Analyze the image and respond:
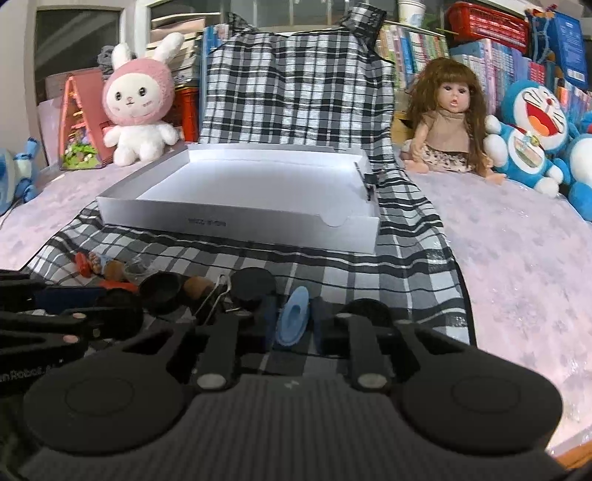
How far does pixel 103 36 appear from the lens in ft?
1.832

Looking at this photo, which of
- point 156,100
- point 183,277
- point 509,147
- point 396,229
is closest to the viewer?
point 183,277

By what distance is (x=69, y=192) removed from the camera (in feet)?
1.255

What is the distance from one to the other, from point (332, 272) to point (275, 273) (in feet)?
0.140

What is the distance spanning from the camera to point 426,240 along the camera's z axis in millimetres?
228

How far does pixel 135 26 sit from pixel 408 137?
3.224ft

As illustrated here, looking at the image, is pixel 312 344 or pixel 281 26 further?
pixel 281 26

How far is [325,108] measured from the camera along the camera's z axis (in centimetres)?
50.2

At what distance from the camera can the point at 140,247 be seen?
23.6 cm

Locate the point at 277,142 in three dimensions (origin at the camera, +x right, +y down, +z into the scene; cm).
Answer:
(-3.0, -18.3, 51.9)

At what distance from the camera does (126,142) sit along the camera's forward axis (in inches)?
19.53

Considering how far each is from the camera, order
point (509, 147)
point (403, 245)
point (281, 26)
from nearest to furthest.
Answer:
point (403, 245), point (509, 147), point (281, 26)

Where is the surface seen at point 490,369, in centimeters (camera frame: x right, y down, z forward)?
(5.0, 3.4, 5.0)

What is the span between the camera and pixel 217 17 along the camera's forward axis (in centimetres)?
50.0

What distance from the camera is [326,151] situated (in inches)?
16.20

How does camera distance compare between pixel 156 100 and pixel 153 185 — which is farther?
pixel 156 100

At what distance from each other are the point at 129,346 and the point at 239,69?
0.584 meters

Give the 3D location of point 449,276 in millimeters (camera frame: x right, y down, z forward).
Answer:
(125, 32, 193)

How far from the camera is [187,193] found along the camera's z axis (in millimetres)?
336

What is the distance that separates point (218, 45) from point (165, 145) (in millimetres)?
266

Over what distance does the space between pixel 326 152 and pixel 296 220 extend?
8.89 inches

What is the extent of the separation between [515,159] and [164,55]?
0.745 meters
